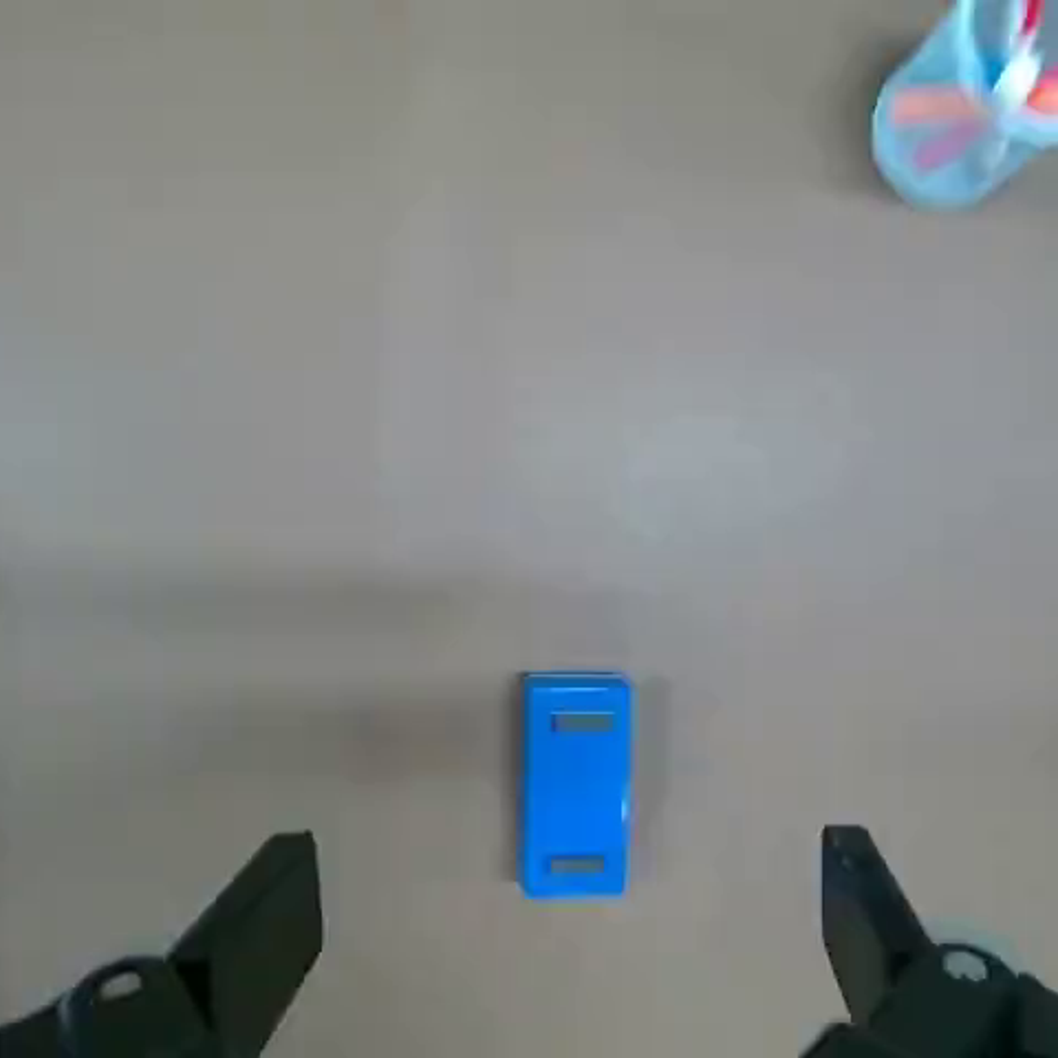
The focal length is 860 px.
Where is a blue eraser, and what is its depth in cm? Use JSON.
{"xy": [574, 794], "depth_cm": 42.3}
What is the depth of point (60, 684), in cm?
42.8
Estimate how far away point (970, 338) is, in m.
0.475
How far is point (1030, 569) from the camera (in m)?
0.481
